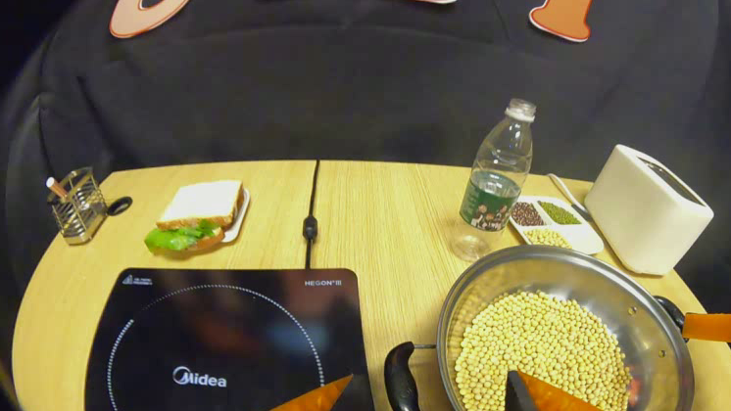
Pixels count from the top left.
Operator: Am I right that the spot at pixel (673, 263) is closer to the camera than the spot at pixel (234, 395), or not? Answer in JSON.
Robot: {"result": false}
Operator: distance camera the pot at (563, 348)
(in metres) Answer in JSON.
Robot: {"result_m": 0.232}
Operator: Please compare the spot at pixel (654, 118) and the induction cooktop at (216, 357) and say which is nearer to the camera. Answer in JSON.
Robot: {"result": "induction cooktop at (216, 357)"}
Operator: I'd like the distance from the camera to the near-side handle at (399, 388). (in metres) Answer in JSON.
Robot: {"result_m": 0.169}
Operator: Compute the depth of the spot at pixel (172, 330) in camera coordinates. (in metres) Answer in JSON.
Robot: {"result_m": 0.216}
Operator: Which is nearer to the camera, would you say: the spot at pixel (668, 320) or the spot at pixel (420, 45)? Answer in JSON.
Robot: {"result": "spot at pixel (668, 320)"}
